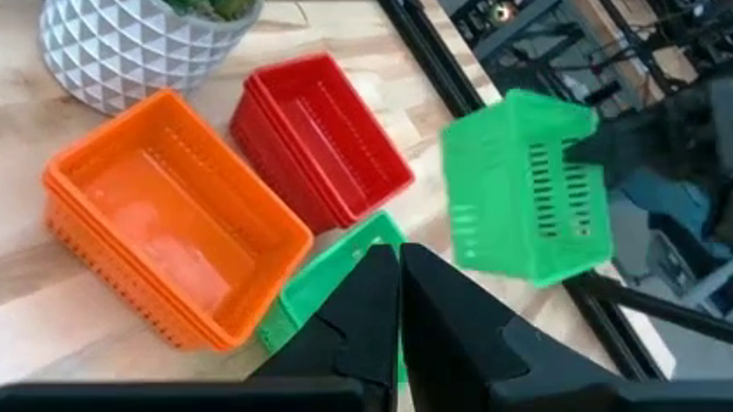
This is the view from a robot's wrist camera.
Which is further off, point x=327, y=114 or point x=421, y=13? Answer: point x=421, y=13
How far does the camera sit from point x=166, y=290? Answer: 330 millimeters
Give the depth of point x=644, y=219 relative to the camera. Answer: 2324 millimeters
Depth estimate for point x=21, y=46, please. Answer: 402 millimeters
